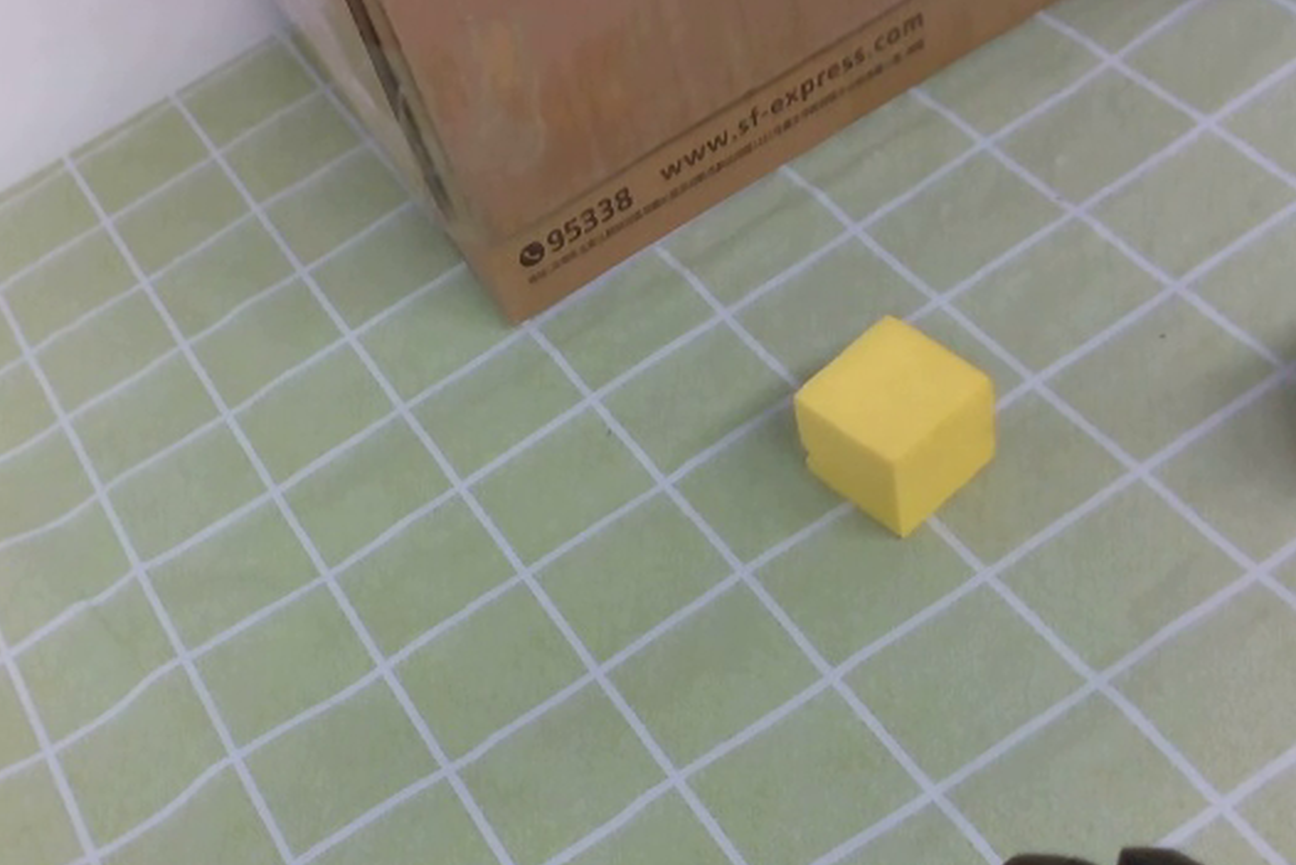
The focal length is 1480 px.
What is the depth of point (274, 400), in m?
0.492
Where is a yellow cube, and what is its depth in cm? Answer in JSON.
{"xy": [898, 425], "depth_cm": 37.9}
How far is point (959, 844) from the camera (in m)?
0.356
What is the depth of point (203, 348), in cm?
51.4
